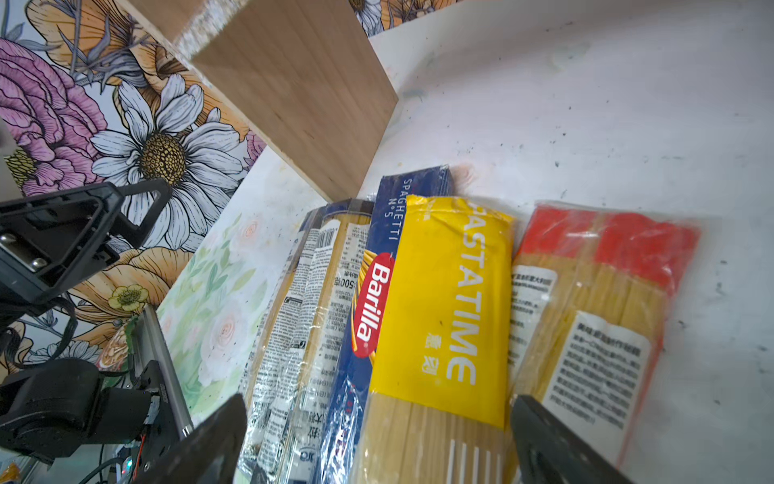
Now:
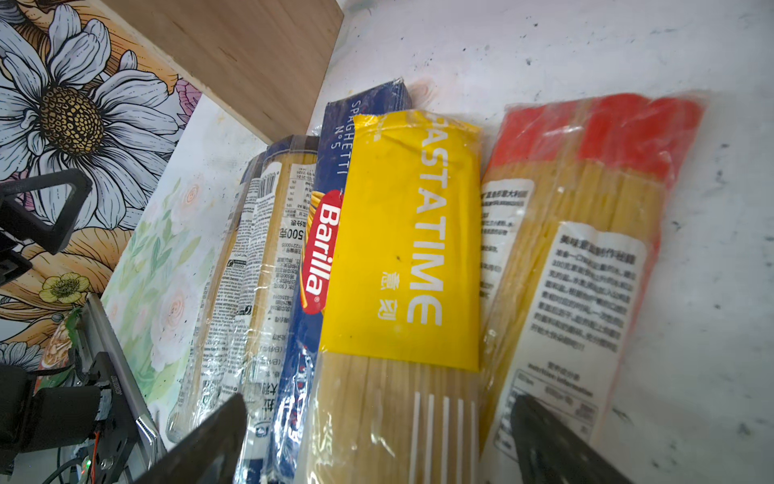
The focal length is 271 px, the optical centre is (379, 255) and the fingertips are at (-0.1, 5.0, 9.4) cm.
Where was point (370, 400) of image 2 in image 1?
[412, 440]
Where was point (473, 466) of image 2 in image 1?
out of view
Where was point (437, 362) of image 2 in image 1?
[470, 416]
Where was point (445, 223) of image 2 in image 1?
[481, 298]
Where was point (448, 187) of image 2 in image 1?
[484, 267]
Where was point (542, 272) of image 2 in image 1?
[561, 352]
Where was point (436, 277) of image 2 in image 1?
[471, 343]
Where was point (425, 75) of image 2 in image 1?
[467, 161]
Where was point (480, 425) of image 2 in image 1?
[503, 476]
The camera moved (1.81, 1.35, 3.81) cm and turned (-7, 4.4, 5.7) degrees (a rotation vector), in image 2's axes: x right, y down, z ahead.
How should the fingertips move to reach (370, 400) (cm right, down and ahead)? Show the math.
In image 1: (412, 440)
Lens distortion: small
Without the rotation = (412, 440) rotated by (7, -4.4, -5.7) degrees = (405, 391)
Disparity in x = 405 - 370 = 35 px
Pixels from centre = 405 - 379 = 26 px
Depth = (focal length * move right - pixels from centre * move ahead) / disparity = (271 * 1.81 - 26 * 3.81) / 35 = (490.51 - 99.06) / 35 = 391.45 / 35 = 11.2 cm
Right of the camera: about -0.4 cm
Down from the camera: about 5.6 cm
From the fingertips = (right, down, depth) - fingertips = (-0.4, 5.6, 11.2) - (-0.1, 5.0, 9.4) = (-0.3, 0.6, 1.8) cm
Between the fingers? maybe
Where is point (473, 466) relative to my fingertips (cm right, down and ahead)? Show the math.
In image 1: out of view, so can't triangulate
Estimated depth: about 11.2 cm
Right of the camera: about 3.9 cm
Down from the camera: about 8.1 cm
From the fingertips = (right, down, depth) - fingertips = (3.9, 8.1, 11.2) - (-0.1, 5.0, 9.4) = (4.0, 3.1, 1.8) cm
Between the fingers? no
